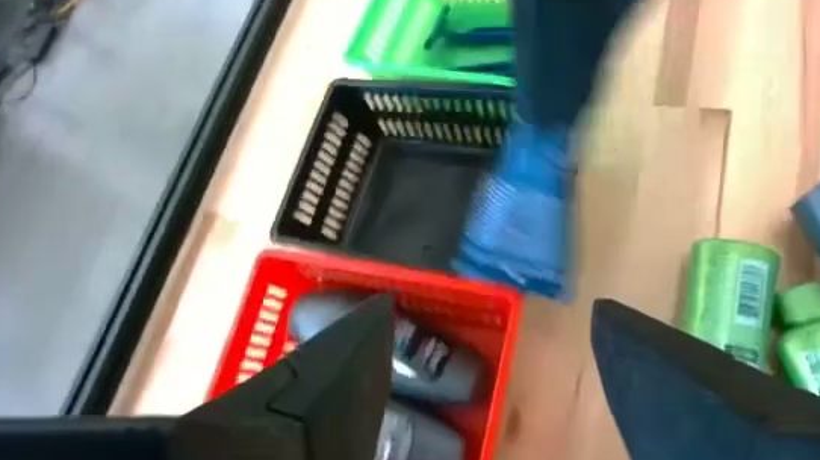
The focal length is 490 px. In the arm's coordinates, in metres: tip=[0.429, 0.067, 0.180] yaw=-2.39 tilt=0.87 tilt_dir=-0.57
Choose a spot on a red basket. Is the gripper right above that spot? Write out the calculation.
Red basket: at (483, 310)
Where the gripper would land: (560, 414)
Error right in the image ≈ -0.031 m
Error up in the image ≈ 0.046 m
Image right, in the arm's axes = (cos(yaw), sin(yaw)) = (cos(-2.39), sin(-2.39)) = (-0.731, -0.683)
Image up, in the arm's axes = (-sin(yaw), cos(yaw)) = (0.683, -0.731)
Move = error right · image right + error up · image up = -0.031 · (-0.731, -0.683) + 0.046 · (0.683, -0.731) = (0.054, -0.012) m
Goal = tip + move = (0.429, 0.067) + (0.054, -0.012) = (0.483, 0.055) m
Distance to move = √(0.054² + (-0.012)²) = 0.055 m
Lined up (within 0.02 m)? 0.055 ≥ 0.02, so no
